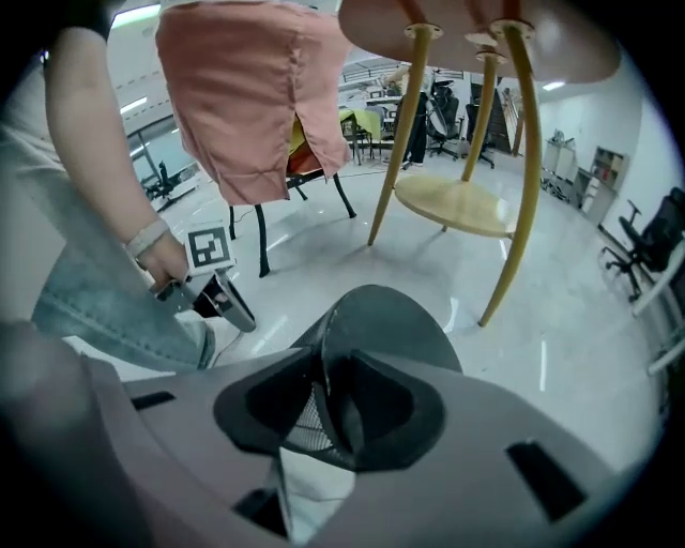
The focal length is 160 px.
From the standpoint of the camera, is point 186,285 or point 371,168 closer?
point 186,285

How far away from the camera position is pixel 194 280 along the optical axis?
18.8 cm

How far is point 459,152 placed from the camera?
6.765 ft

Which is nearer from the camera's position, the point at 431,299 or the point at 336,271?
the point at 431,299

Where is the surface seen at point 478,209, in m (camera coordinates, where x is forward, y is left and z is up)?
(0.309, -0.350, 0.157)

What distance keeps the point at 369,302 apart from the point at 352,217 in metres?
0.798

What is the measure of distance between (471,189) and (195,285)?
2.343 ft

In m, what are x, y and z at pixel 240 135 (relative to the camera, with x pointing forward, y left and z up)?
(0.342, 0.276, 0.397)

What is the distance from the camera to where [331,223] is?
842mm

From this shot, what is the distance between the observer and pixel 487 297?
0.441 metres

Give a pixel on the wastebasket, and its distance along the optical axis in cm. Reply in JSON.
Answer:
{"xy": [391, 328], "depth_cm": 12.2}

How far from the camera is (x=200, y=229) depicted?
7.62 inches

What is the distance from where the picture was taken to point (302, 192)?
3.850ft

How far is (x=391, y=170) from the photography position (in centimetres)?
41.4

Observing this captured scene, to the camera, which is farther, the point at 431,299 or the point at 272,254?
the point at 272,254

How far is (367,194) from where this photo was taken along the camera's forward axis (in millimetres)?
1060

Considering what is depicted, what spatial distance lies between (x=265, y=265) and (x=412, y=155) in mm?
2063

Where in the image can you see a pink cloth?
[250, 97]

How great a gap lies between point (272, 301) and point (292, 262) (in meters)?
0.191
